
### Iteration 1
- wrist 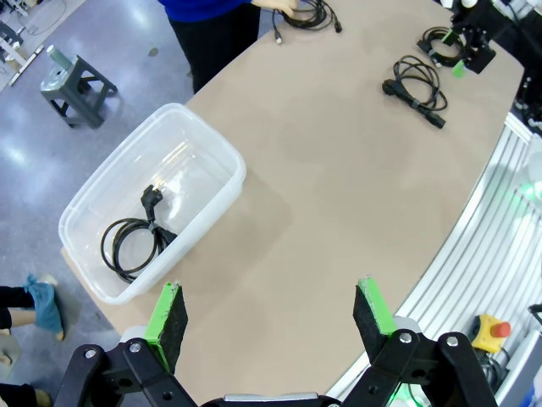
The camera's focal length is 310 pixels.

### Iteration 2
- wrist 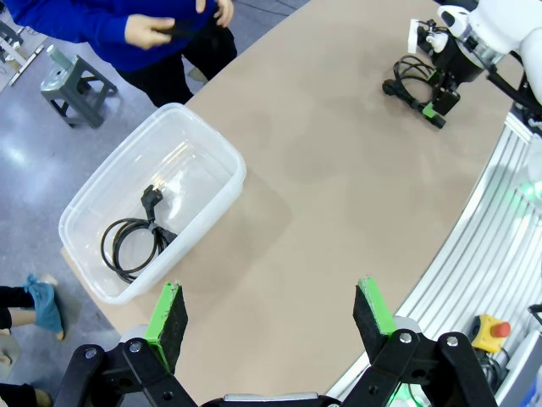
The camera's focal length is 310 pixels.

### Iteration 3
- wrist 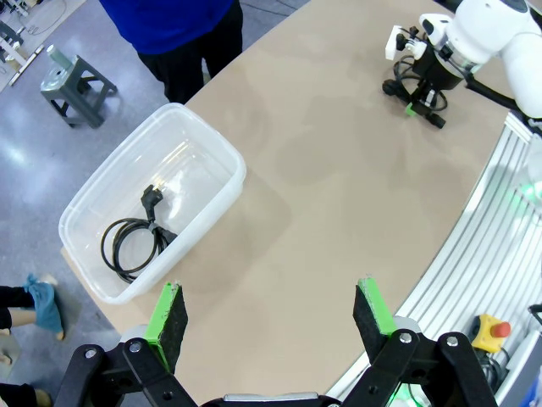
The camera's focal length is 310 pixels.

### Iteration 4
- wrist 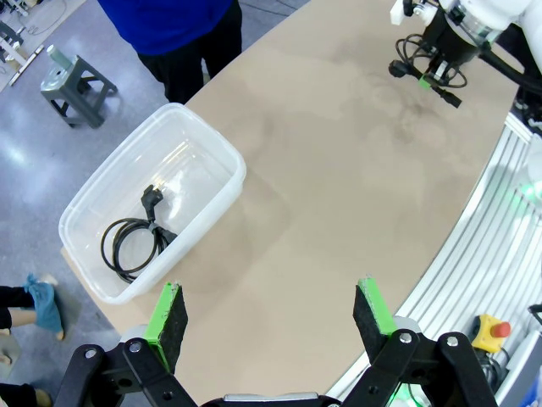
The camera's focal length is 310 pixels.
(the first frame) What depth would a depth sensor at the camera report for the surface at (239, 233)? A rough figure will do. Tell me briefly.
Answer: About 22 inches.
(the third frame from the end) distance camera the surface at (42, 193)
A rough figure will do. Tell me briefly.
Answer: The surface at (42, 193) sits about 66 inches away.
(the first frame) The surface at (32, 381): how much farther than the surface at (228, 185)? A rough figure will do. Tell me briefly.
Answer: It's 34 inches farther away.
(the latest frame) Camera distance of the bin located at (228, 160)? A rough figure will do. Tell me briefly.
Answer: The depth is 21 inches.
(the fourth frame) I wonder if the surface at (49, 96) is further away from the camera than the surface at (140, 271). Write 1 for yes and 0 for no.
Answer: 1
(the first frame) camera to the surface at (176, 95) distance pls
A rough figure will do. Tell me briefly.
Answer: 69 inches or so.
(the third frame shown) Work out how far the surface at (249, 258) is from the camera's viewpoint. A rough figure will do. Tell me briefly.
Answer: Estimated at 22 inches.
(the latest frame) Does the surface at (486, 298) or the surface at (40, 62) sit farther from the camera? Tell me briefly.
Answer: The farther one is the surface at (40, 62).
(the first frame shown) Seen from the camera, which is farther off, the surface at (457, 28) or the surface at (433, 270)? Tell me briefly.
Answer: That's the surface at (433, 270).
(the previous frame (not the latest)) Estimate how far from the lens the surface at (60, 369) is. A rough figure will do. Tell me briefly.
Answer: 53 inches from the camera.
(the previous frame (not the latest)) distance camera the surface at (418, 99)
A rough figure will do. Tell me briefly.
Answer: 20 inches, roughly.
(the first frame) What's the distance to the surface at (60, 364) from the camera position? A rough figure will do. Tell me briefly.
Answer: It's 54 inches away.
